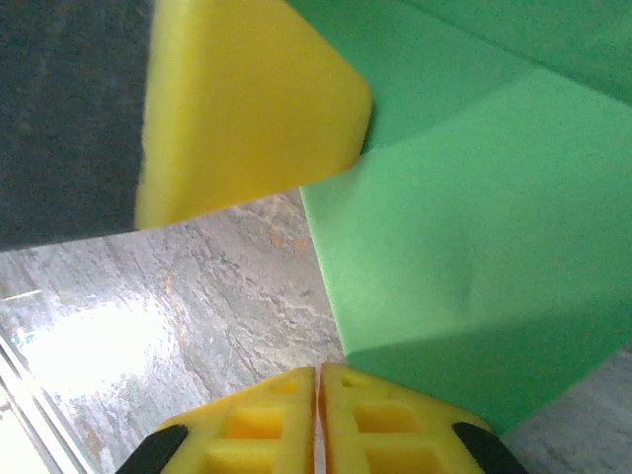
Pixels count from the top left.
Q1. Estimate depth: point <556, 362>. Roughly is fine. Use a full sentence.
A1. From the lens, point <556, 362> is about 64 mm away.

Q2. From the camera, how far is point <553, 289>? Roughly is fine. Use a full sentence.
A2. Looking through the camera, point <553, 289> is about 62 mm away.

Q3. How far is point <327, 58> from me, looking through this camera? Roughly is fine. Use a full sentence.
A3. The depth at point <327, 58> is 57 mm.

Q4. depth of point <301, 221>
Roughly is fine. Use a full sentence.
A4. The camera's distance to point <301, 221> comes out to 90 mm.

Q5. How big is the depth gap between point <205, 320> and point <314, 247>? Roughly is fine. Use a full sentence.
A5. The front-to-back separation from point <314, 247> back to point <205, 320> is 29 mm.

